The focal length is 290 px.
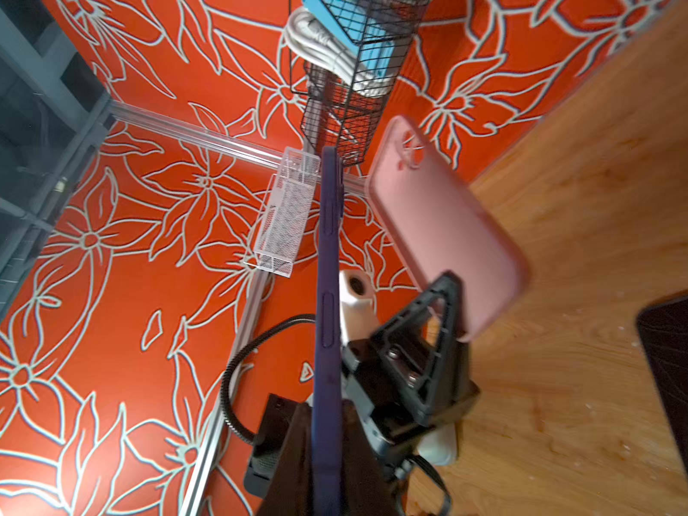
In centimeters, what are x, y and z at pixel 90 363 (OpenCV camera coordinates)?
(-56.0, 21.8, 60.7)

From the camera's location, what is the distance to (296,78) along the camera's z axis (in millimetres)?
554

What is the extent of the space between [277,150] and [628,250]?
72.2cm

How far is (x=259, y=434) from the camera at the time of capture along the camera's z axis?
0.784ft

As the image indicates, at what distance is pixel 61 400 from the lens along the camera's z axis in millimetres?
580

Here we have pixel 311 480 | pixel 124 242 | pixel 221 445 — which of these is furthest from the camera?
pixel 124 242

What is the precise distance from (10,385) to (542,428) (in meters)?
0.960

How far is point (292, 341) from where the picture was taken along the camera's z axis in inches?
27.90

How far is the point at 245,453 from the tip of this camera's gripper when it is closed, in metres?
0.671

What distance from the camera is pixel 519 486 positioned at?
37.1 cm

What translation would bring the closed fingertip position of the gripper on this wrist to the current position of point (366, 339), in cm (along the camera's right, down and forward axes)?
(2.4, 1.6, 15.5)

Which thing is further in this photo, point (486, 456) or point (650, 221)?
point (486, 456)

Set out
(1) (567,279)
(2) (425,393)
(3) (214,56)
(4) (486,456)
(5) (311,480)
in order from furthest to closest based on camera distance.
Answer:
(3) (214,56), (4) (486,456), (1) (567,279), (2) (425,393), (5) (311,480)

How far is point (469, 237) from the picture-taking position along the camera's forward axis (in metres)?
0.184

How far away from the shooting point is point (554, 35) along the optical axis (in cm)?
41.6

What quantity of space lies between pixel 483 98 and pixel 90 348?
3.066 feet

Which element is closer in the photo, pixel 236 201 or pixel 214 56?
pixel 214 56

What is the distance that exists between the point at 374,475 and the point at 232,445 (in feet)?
2.298

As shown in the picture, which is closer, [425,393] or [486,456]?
[425,393]

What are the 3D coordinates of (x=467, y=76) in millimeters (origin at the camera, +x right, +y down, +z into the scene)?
(207, -286, 495)

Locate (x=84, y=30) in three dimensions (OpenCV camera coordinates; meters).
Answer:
(-0.531, -0.434, 0.548)

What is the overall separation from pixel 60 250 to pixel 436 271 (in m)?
0.865

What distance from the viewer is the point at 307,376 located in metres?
0.695

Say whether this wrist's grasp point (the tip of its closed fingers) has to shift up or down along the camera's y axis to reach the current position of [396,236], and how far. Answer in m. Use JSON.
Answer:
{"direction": "up", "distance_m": 0.066}

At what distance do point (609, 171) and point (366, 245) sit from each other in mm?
522

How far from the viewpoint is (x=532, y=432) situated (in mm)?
371

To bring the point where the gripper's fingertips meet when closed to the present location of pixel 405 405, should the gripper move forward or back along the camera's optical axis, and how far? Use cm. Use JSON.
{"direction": "forward", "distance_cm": 12.6}
